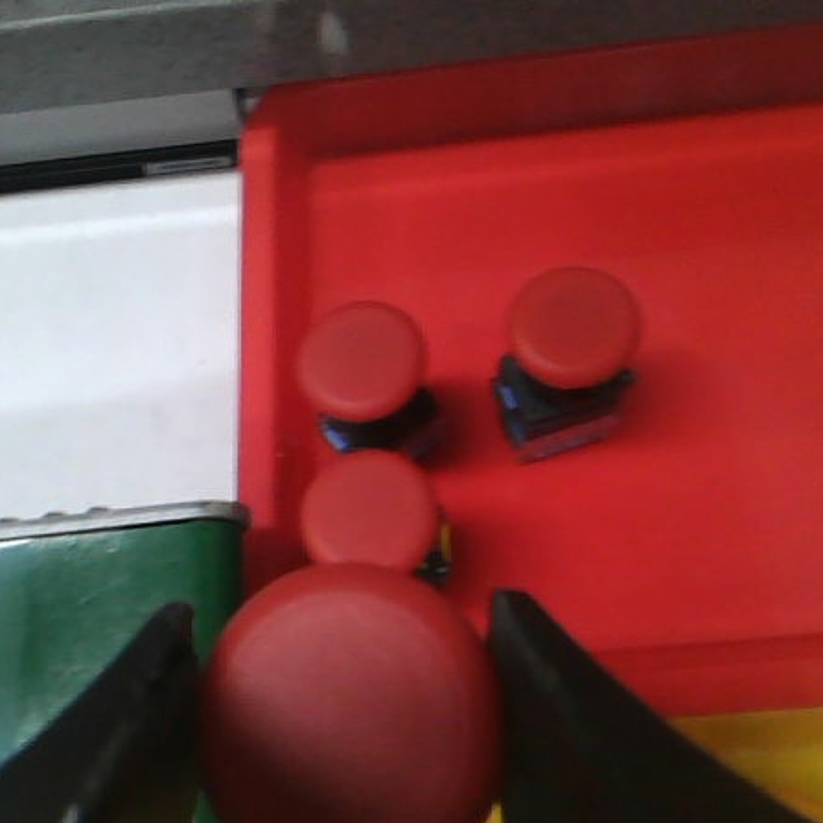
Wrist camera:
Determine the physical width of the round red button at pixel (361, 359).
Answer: 3.7 cm
